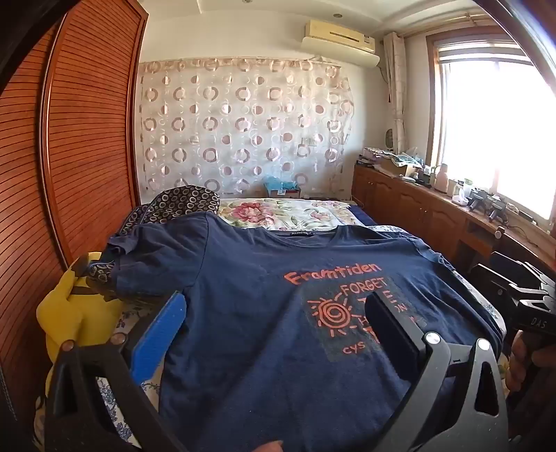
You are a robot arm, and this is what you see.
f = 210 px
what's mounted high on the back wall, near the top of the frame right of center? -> It's a wall-mounted air conditioner.
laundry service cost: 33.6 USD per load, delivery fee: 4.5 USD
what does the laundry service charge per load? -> The laundry service charges 33.6 USD per load.
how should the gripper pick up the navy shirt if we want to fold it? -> Pinch a single edge such as a sleeve or the hem, lift slowly, and avoid grabbing the bedding underneath.
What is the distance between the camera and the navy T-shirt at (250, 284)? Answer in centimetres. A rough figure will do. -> I'd estimate 32 centimeters.
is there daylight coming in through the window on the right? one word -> Yes
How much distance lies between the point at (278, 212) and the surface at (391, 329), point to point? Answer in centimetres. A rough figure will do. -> I'd say 128 centimeters.
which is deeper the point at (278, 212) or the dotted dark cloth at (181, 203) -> I'd go with the point at (278, 212).
